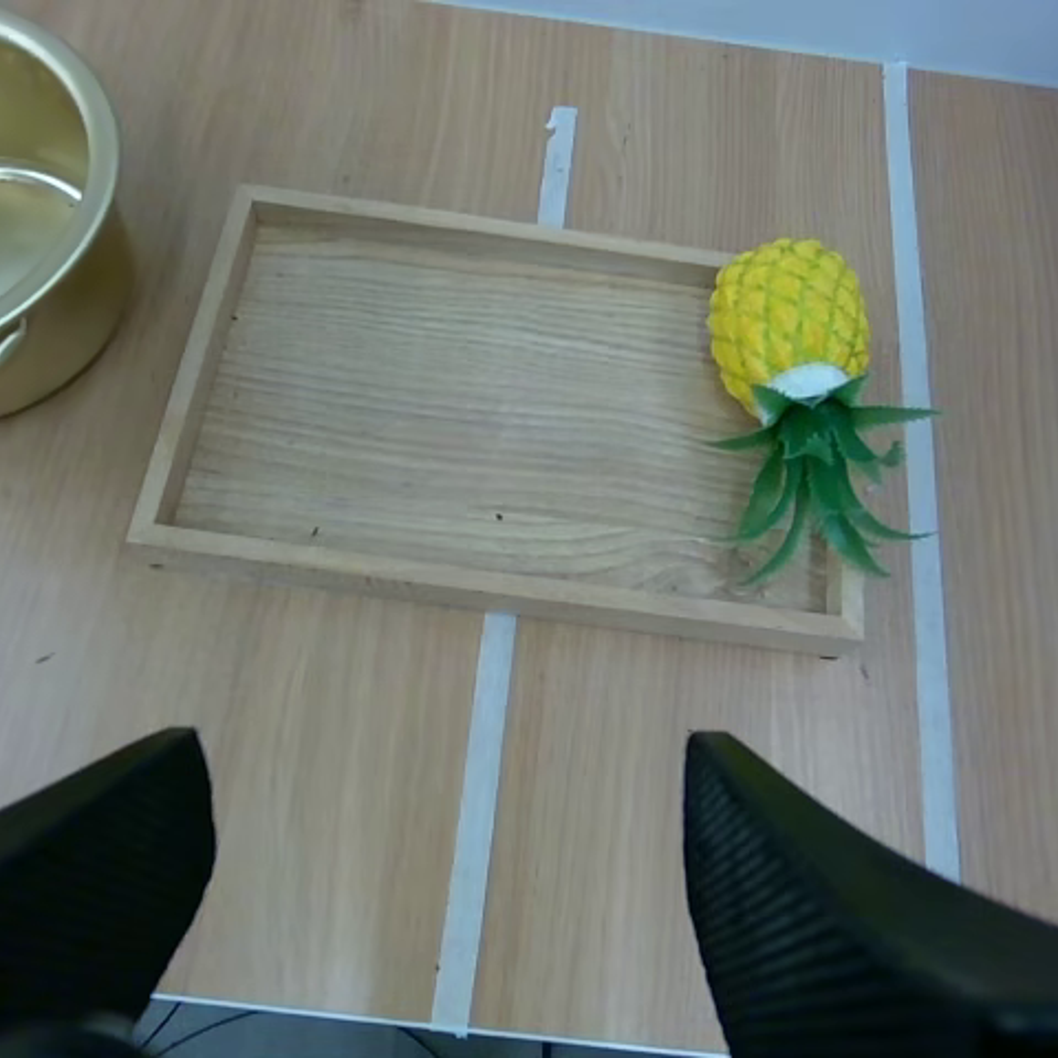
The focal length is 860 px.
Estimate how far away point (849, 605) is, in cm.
30.6
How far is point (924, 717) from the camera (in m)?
0.319
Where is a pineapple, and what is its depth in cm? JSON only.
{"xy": [792, 327], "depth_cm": 29.7}
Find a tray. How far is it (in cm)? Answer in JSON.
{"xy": [406, 419], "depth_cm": 33.5}
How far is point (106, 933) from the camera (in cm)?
9.0
